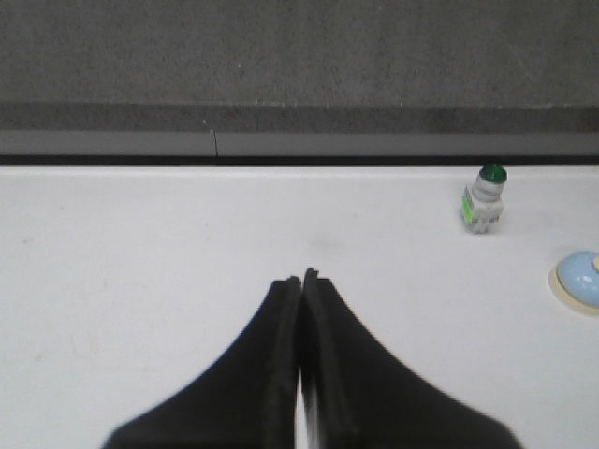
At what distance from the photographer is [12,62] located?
1.759ft

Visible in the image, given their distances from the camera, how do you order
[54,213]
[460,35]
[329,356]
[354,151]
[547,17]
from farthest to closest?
1. [547,17]
2. [460,35]
3. [354,151]
4. [54,213]
5. [329,356]

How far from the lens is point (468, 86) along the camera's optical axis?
20.91 inches

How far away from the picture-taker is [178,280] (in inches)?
17.86

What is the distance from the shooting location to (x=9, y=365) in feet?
1.28

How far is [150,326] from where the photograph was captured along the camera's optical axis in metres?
0.42

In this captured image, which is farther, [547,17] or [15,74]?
[547,17]

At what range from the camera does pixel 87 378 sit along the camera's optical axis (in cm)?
38.4

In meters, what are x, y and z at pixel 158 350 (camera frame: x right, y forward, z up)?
(-0.124, 0.403, -0.128)

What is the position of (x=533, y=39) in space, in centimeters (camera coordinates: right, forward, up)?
(31.1, 61.7, 21.9)

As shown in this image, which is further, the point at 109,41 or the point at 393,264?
the point at 109,41

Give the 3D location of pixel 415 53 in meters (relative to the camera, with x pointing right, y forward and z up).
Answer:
(0.145, 0.582, 0.189)

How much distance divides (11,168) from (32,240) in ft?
0.41

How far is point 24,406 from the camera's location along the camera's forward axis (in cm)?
36.8

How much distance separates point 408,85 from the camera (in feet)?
1.74

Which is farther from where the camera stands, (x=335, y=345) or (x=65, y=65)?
(x=65, y=65)

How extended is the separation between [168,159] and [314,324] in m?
0.51

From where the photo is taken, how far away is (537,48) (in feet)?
1.97

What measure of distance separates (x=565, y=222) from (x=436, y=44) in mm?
271

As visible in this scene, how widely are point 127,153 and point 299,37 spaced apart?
0.26 metres

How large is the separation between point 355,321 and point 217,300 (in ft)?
1.19

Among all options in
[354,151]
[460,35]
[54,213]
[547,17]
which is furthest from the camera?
[547,17]

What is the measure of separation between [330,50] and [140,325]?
0.39m
